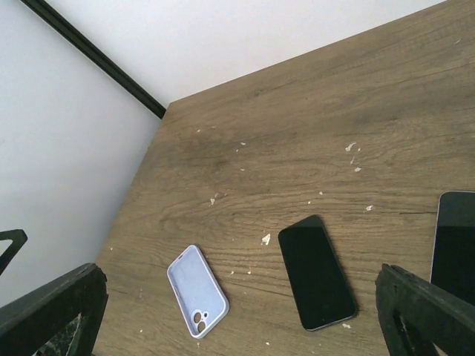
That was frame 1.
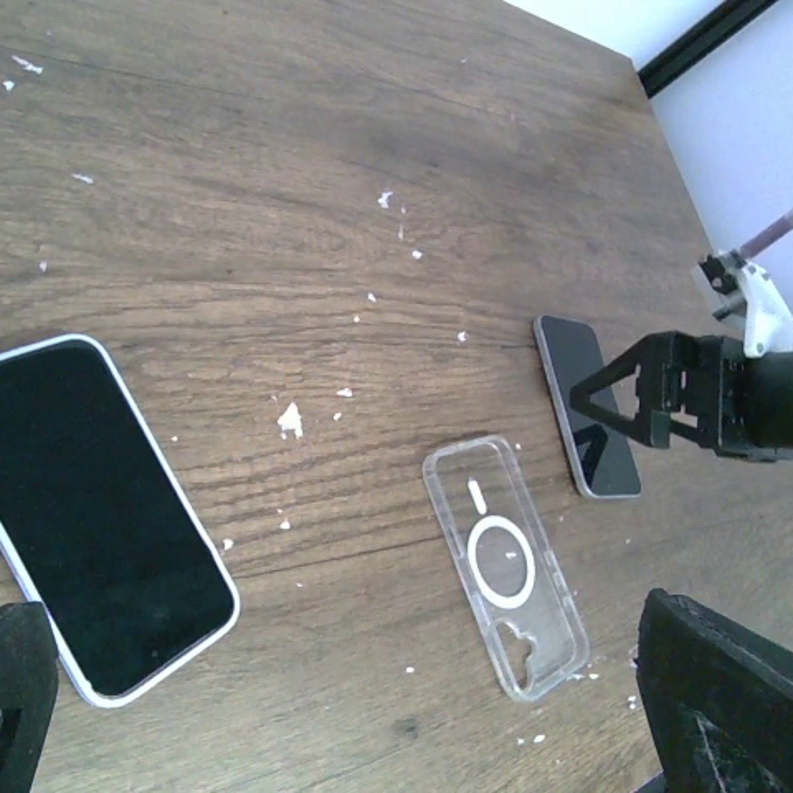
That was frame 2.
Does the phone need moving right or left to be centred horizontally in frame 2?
Right
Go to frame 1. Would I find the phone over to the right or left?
Right
